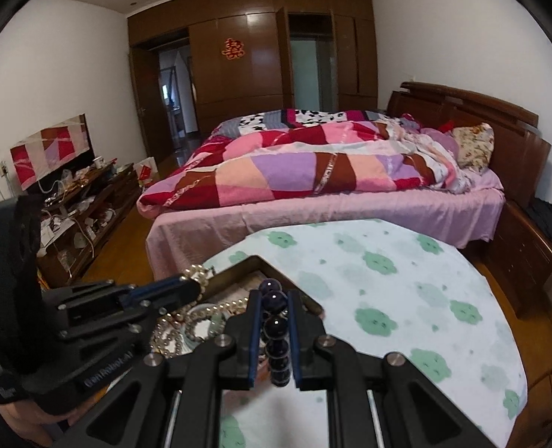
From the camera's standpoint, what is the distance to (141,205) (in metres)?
0.87

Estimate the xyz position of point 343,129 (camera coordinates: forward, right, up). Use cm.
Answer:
(115.6, 37.6, 53.0)

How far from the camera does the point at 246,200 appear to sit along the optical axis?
0.86 m

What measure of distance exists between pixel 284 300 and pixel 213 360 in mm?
60

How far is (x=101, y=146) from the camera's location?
6.091ft

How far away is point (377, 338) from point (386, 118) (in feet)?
7.26

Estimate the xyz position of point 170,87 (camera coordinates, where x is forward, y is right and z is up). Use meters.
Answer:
(3.432, -1.972, 2.639)

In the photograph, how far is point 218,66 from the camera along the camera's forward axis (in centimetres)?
250.4

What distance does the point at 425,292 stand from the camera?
0.30 metres

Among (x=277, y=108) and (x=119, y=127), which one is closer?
(x=119, y=127)

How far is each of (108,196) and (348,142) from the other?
196.1 cm

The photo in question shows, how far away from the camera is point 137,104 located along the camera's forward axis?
252.1 cm

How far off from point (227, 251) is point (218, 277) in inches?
4.27

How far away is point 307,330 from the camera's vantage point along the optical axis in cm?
8.3

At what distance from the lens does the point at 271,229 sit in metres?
0.47

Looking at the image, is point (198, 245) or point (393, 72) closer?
point (198, 245)

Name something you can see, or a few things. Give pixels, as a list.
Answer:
- dark bead bracelet (275, 328)

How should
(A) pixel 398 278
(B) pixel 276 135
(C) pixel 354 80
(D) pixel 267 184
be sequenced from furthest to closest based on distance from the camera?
(C) pixel 354 80 > (B) pixel 276 135 > (D) pixel 267 184 > (A) pixel 398 278
